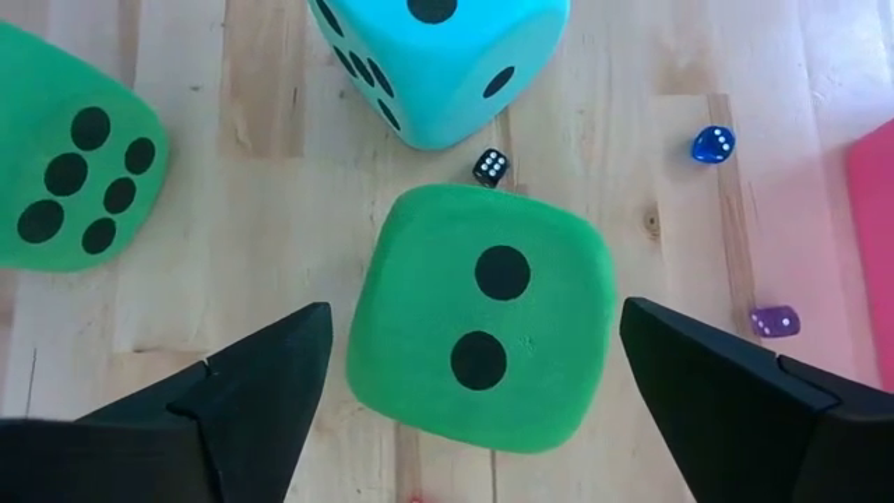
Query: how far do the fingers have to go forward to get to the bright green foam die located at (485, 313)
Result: 2.6 cm.
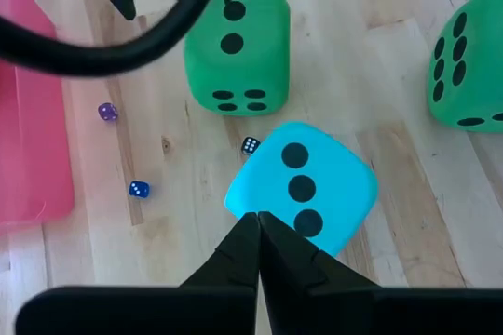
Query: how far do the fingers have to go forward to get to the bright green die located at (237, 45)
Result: 13.5 cm.
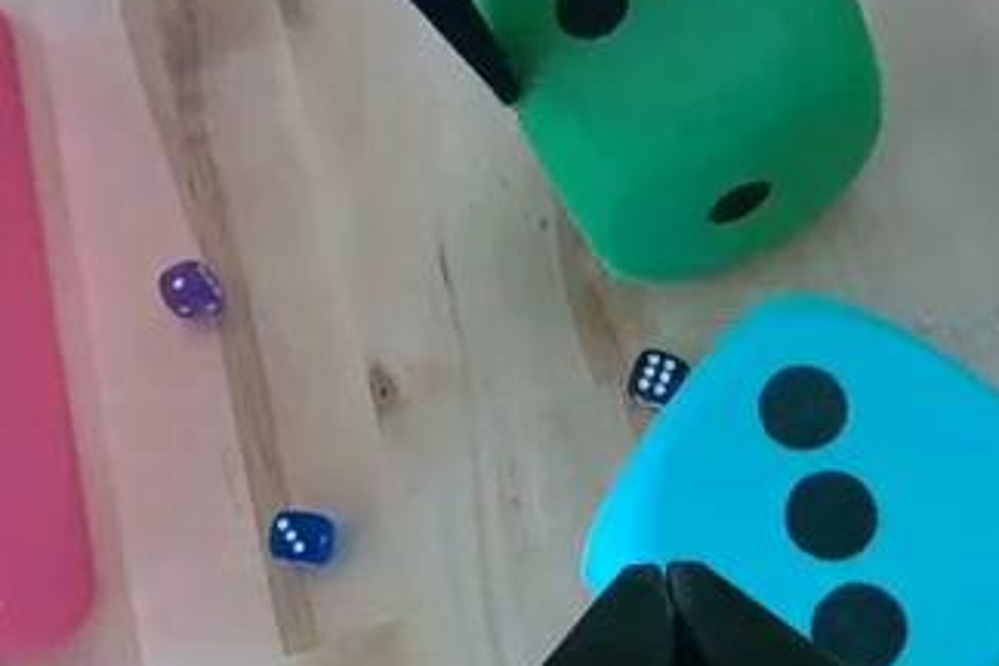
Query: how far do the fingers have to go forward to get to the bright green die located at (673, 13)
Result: 13.8 cm.
